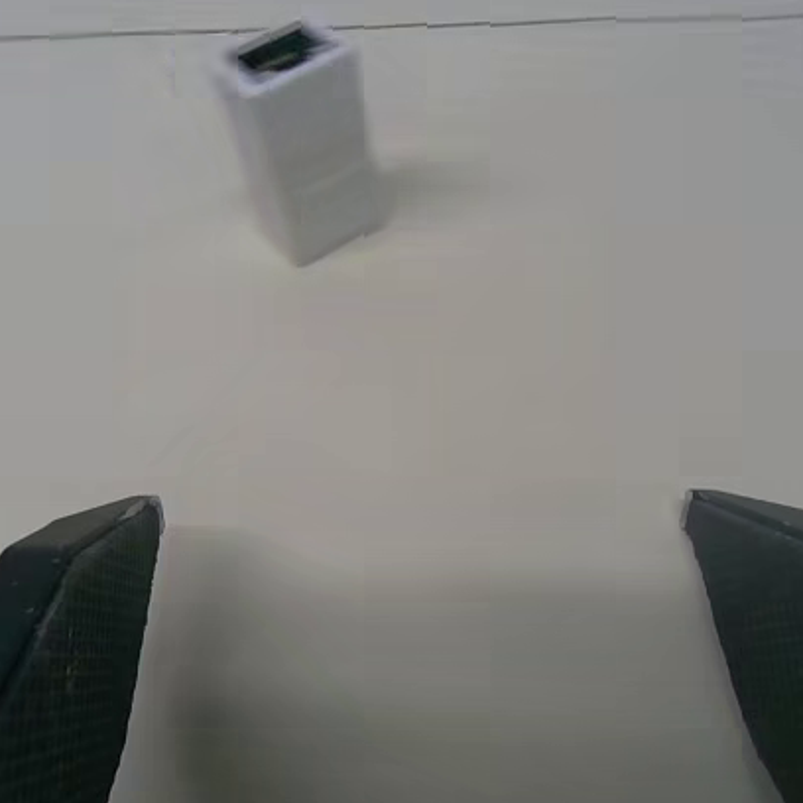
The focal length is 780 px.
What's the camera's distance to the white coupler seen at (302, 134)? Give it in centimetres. 11.9
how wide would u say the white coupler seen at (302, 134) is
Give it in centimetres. 2.1
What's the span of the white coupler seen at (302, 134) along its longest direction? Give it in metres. 0.037
